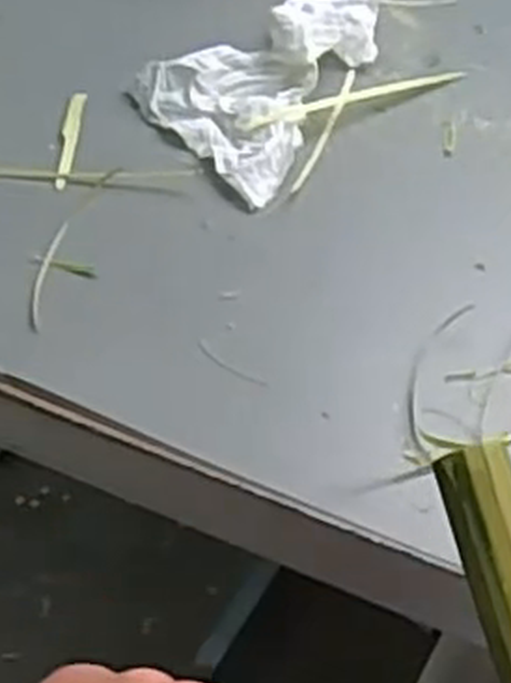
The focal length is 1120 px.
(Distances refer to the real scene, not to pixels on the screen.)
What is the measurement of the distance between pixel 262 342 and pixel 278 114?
0.377 feet

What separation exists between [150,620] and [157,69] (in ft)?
2.69

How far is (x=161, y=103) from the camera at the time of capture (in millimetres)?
434

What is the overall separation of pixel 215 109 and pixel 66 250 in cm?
9.0

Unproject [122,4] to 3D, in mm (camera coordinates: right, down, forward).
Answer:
(-57, -144, 506)

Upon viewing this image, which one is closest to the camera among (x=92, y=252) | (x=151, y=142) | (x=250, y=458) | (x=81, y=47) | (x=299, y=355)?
(x=250, y=458)

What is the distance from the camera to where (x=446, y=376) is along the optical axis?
0.34m

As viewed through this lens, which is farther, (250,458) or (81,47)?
(81,47)

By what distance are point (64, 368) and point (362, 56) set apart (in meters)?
0.20

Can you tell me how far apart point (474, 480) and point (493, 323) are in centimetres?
10.7

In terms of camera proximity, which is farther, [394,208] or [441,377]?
[394,208]

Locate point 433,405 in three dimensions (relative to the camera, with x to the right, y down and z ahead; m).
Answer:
(0.052, 0.019, 0.327)

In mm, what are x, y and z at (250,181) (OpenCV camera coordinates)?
(-1, -56, 402)

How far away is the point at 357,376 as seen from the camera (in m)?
0.34

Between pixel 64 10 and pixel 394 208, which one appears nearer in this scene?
pixel 394 208

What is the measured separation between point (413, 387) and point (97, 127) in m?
0.17

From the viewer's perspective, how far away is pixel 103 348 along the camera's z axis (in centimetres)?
34.8

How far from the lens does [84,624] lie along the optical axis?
1197 mm

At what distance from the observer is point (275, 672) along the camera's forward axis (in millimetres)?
1110

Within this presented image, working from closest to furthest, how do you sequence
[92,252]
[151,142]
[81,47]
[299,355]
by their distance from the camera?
[299,355] < [92,252] < [151,142] < [81,47]

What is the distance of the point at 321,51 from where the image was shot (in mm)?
453

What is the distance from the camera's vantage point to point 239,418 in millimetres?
324

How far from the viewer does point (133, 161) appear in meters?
0.41
